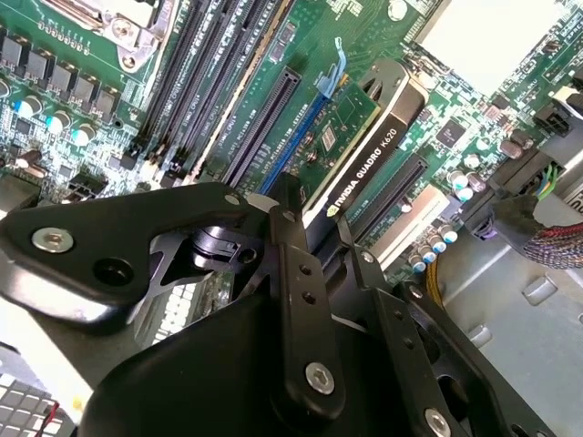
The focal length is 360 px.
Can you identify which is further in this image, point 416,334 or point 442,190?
point 442,190

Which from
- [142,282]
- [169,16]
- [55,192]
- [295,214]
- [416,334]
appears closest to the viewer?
[142,282]

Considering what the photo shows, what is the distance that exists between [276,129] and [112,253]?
0.424 ft

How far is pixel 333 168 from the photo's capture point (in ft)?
0.421

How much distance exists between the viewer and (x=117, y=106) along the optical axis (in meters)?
0.177

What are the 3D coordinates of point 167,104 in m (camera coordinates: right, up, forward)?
(-0.061, 0.056, 0.176)

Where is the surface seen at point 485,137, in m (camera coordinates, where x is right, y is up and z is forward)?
(0.103, 0.043, 0.188)

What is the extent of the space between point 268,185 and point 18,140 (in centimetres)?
13.2

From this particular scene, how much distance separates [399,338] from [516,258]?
0.452 feet

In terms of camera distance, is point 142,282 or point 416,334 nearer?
point 142,282

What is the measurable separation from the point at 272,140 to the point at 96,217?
0.403 ft

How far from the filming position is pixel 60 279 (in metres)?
0.060

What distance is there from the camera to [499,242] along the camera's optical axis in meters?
0.198

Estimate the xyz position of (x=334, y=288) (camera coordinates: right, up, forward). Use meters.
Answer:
(0.015, -0.024, 0.121)

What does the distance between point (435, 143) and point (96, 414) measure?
187 millimetres

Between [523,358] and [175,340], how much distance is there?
164mm

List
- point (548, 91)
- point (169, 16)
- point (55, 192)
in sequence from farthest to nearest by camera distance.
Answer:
point (55, 192) → point (548, 91) → point (169, 16)

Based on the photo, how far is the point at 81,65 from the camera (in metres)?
0.166

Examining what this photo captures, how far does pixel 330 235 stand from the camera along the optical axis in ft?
0.441

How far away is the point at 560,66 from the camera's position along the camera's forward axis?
0.171 m

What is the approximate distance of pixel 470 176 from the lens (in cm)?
19.6

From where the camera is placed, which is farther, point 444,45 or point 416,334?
point 444,45

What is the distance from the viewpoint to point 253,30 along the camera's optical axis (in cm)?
15.9
